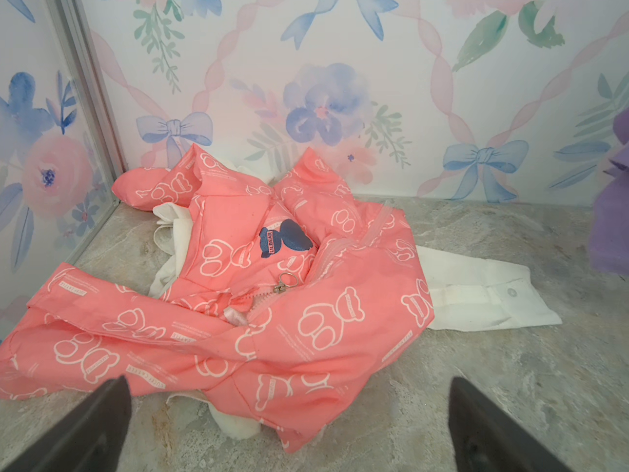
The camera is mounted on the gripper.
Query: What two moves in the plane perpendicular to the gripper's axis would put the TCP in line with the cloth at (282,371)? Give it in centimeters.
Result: 0.1 cm to the left and 15.5 cm down
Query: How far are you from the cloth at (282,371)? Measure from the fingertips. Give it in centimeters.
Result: ~20.2 cm
